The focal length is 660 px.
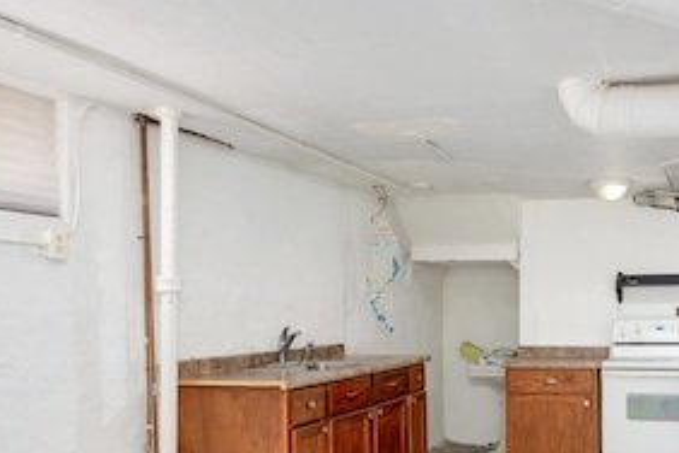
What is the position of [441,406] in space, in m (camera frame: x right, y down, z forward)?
(0.93, 1.64, 5.86)

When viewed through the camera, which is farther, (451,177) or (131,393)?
(451,177)

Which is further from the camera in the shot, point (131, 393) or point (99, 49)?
point (131, 393)

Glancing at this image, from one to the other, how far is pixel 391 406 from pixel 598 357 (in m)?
1.67

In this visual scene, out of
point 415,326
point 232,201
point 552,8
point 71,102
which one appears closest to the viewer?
point 552,8

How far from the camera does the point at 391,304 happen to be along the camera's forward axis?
517cm

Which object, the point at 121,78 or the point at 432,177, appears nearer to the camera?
the point at 121,78

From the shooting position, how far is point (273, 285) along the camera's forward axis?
4.06 m

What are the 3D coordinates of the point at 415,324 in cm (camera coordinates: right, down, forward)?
(66, 83, 555)

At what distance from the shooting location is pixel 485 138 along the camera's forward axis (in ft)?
11.0

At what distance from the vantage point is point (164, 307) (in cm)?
313

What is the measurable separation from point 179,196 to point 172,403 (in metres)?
0.99

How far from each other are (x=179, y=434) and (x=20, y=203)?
1189 mm

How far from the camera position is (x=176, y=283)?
3151mm

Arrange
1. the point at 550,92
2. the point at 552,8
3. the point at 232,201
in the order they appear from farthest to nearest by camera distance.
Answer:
the point at 232,201
the point at 550,92
the point at 552,8

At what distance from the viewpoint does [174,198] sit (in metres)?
3.22

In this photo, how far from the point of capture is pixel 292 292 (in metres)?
4.22

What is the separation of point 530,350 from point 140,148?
2977 mm

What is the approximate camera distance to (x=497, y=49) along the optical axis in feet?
7.36

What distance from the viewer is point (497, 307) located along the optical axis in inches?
230

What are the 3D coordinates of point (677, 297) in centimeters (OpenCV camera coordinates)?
(243, 49, 433)

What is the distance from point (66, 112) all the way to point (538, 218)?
10.2 ft

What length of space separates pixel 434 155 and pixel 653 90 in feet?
5.21
